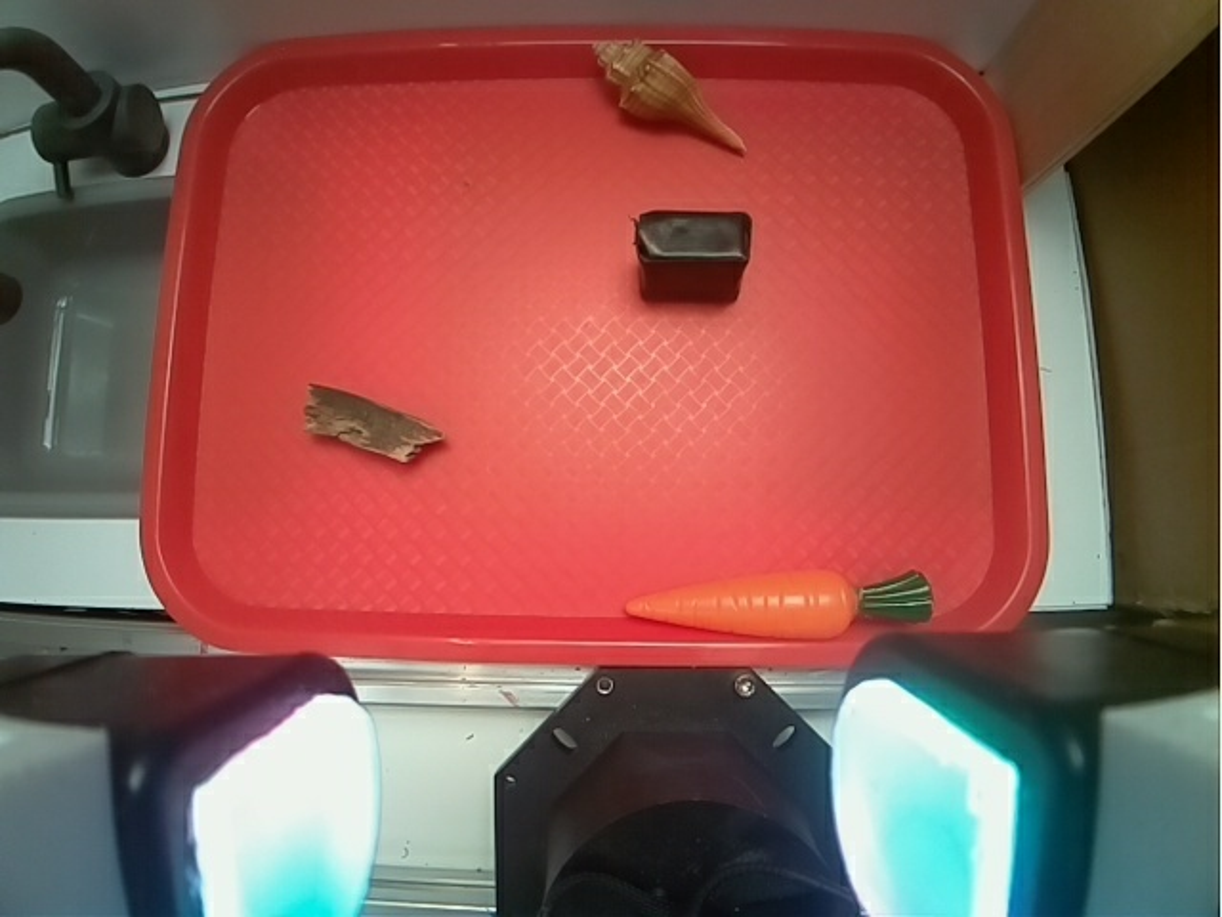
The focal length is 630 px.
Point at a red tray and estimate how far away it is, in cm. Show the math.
Position in the image: (575, 633)
Opposite edges: (157, 348), (1033, 348)
Size in the image = 1033 - 157 = 876 px
True size ≈ 40.9 cm
Distance from the camera = focal length × true size / size in the image = 630 × 40.9 / 876 = 29.4 cm
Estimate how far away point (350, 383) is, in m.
0.299
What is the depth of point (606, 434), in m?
0.292
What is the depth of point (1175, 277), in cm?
24.0
